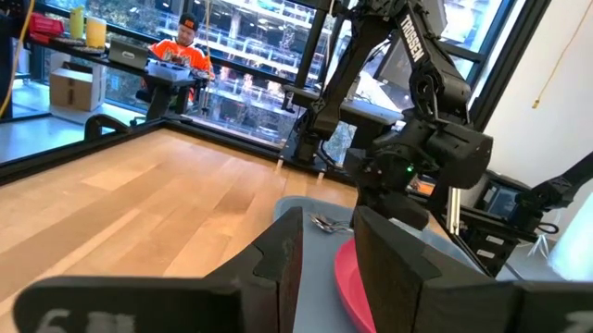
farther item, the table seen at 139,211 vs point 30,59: point 30,59
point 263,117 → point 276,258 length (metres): 3.36
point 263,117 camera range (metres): 3.35
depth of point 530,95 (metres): 2.75
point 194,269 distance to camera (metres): 0.34
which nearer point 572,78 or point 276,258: point 276,258
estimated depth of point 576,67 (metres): 2.64
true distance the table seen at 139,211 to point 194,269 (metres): 0.13
